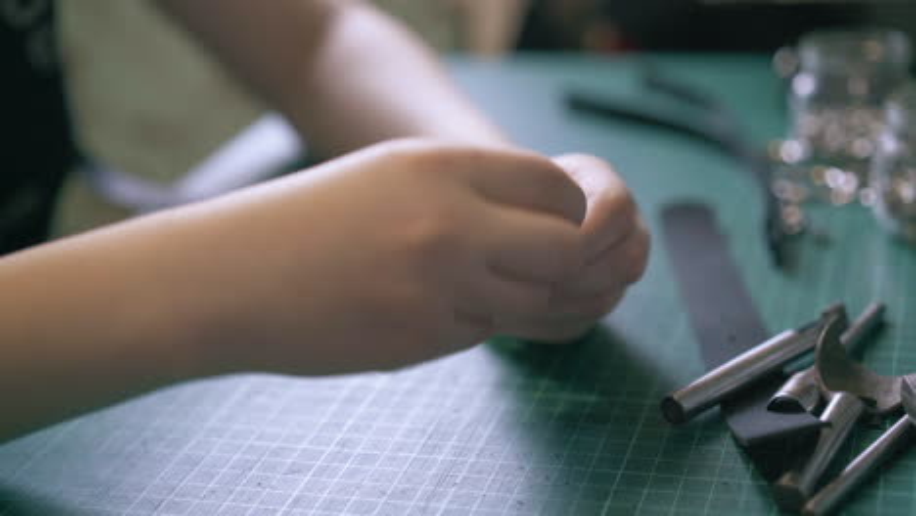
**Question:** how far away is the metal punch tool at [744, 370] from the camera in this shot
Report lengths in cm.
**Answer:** I'd say 49.5 centimeters.

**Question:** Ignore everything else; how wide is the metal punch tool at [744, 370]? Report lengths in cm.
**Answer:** It's about 1.0 centimeters across.

